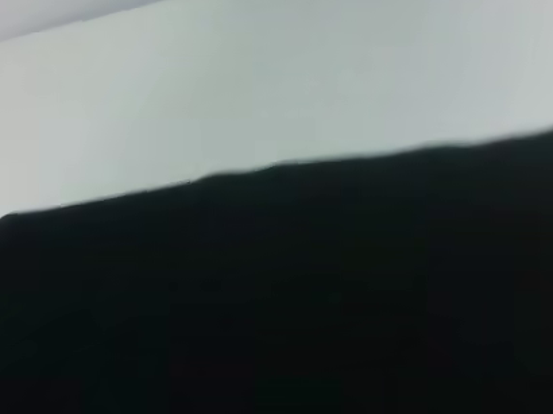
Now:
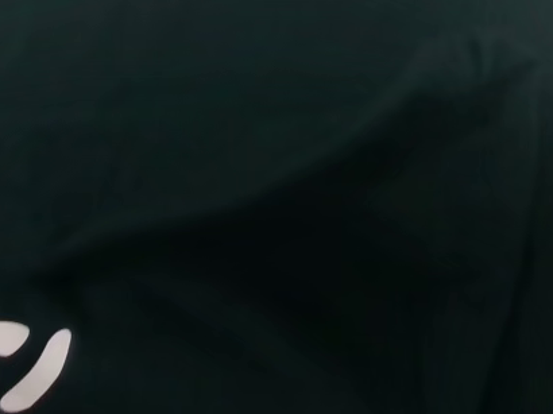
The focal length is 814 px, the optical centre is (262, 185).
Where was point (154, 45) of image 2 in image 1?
[170, 391]
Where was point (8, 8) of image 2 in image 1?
[21, 344]
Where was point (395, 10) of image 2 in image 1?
[410, 354]
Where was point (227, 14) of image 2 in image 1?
[241, 354]
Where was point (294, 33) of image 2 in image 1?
[311, 379]
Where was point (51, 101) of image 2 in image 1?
out of view
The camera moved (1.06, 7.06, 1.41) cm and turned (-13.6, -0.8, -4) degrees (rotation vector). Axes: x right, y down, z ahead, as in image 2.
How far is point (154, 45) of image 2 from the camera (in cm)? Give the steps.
Same point in image 1: (170, 391)
Lens distortion: small
Corrected for the turn = (170, 391) rotated by (13.6, 0.8, 4) degrees = (177, 187)
Disparity in y = 187 - 45 = 142 px
Pixels from centre = 187 - 185 = 2 px
Depth = (focal length × move down - pixels from centre × move ahead) / disparity = (814 × 7.06 - 2 × 1.41) / 142 = (5746.84 - 2.82) / 142 = 5744.02 / 142 = 40.5 cm
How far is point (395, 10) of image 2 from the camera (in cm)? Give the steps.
Same point in image 1: (410, 354)
Lens distortion: small
Corrected for the turn = (410, 354) rotated by (13.6, 0.8, 4) degrees = (413, 169)
Disparity in y = 169 - 10 = 159 px
Pixels from centre = 169 - 185 = -16 px
Depth = (focal length × move down - pixels from centre × move ahead) / disparity = (814 × 7.06 - (-16) × 1.41) / 159 = (5746.84 - (-22.56)) / 159 = 5769.4 / 159 = 36.3 cm
